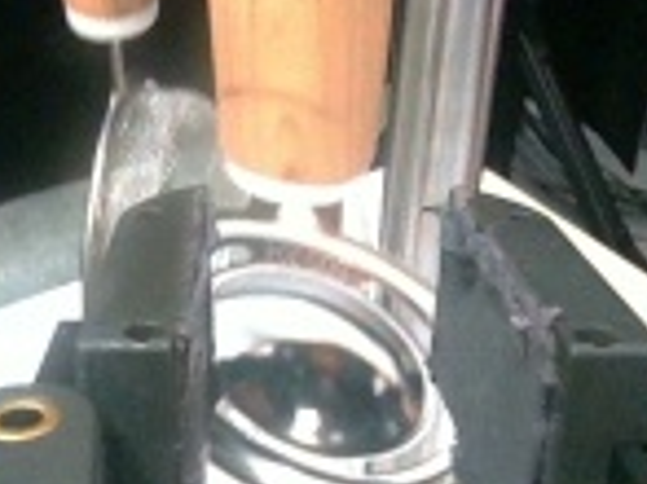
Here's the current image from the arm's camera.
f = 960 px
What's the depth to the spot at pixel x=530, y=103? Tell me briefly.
Its depth is about 1603 millimetres.

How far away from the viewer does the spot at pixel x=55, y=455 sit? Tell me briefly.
The camera is 66 millimetres from the spot at pixel x=55, y=455.

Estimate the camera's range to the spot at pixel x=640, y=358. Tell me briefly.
About 76 millimetres from the camera.

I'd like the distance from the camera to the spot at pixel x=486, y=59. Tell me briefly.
161 millimetres or so.

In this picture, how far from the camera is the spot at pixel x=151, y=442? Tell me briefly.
It's roughly 76 millimetres from the lens.

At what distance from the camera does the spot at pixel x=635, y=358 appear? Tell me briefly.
About 76 millimetres.

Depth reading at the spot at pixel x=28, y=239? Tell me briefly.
Roughly 1351 millimetres.

